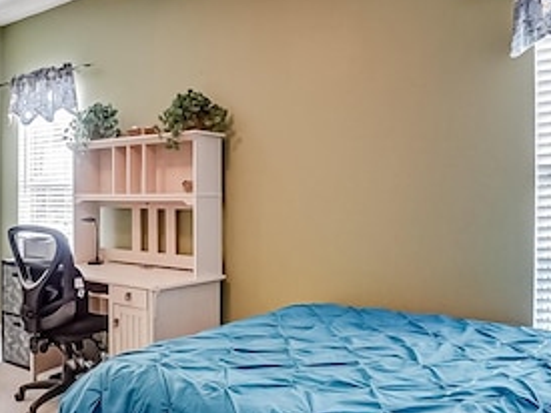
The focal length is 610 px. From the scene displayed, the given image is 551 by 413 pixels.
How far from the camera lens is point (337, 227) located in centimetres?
334

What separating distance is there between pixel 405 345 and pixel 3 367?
3.10 metres

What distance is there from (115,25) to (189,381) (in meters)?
3.34

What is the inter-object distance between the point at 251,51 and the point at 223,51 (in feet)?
0.74

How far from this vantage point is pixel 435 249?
9.91ft

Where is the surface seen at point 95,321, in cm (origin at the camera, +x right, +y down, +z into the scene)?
(-108, 69, 354)

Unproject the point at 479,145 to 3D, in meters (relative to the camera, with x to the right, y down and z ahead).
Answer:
(0.90, -0.28, 2.89)

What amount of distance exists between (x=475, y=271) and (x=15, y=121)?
158 inches

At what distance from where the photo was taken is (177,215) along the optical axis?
3.95 metres

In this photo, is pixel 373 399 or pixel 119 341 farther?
pixel 119 341

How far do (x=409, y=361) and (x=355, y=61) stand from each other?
172 cm

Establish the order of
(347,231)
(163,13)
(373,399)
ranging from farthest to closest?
(163,13) > (347,231) > (373,399)

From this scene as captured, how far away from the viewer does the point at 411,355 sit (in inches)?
85.5

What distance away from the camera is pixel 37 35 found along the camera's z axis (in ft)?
16.3

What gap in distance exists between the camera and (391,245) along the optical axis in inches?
124

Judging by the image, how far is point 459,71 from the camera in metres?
2.94

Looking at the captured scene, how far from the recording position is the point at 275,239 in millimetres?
3586

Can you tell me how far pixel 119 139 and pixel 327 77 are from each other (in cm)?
143

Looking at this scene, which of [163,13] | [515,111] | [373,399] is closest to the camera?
[373,399]

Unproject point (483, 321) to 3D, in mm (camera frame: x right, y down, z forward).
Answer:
(895, 505, 2803)

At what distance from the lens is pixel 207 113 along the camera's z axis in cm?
372

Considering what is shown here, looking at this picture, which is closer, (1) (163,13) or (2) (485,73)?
(2) (485,73)
